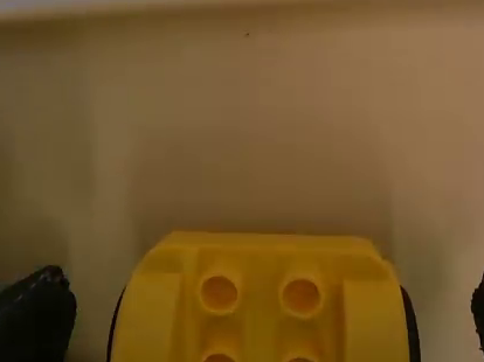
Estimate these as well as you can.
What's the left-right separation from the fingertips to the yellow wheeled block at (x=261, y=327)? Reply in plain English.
Just about 2 mm left.
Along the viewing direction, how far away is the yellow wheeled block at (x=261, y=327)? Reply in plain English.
Depth: 90 mm.
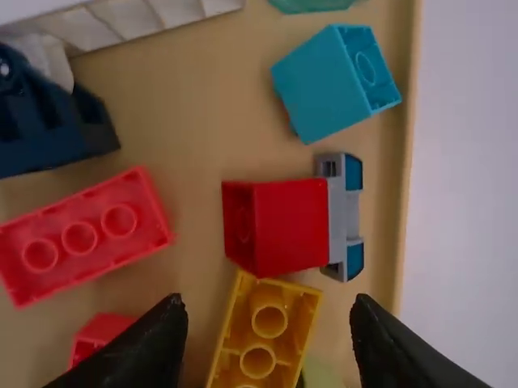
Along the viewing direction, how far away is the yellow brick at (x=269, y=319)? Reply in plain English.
Depth: 118 mm.
